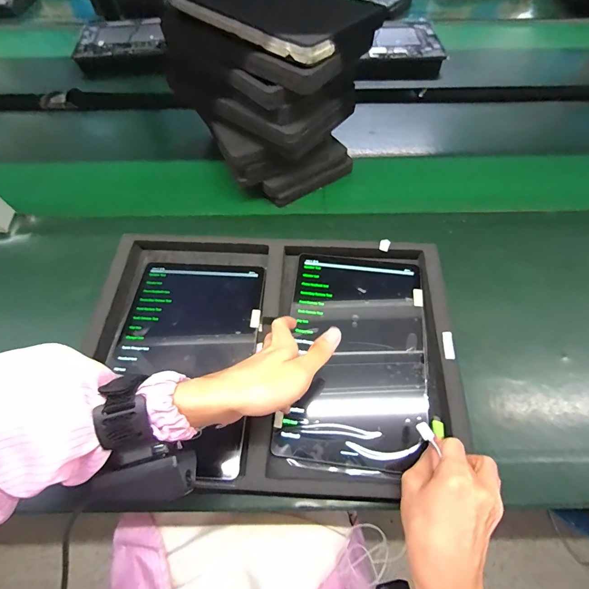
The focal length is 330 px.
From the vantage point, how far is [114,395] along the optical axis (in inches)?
9.25

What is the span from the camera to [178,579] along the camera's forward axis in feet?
1.405

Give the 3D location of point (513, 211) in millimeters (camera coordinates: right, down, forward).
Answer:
(340, -128, 503)

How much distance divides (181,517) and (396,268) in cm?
49.0

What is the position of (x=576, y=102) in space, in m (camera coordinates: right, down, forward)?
(0.576, -0.392, 0.659)

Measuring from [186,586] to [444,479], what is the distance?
0.377m

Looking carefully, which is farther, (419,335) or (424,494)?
(419,335)

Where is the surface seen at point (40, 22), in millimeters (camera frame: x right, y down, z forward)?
(-690, -737, 883)

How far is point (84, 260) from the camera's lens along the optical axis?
50.3cm

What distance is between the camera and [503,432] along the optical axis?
38.4cm

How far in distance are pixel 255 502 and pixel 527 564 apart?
105.9cm

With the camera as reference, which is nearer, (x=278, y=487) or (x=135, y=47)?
(x=278, y=487)

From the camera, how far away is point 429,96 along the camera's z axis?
67.0 cm

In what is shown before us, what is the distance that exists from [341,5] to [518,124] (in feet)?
1.500

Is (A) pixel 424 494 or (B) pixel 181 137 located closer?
(A) pixel 424 494

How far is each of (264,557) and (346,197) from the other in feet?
1.845

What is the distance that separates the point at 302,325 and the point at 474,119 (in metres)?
0.594

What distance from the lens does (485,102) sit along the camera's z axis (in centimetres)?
67.6

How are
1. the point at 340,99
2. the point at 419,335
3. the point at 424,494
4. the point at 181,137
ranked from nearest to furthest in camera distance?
the point at 424,494
the point at 419,335
the point at 340,99
the point at 181,137

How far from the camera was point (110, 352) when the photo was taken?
387 mm

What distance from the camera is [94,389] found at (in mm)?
232

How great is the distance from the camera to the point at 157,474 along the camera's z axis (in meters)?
0.243

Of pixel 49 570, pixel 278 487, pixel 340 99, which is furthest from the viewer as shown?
pixel 49 570
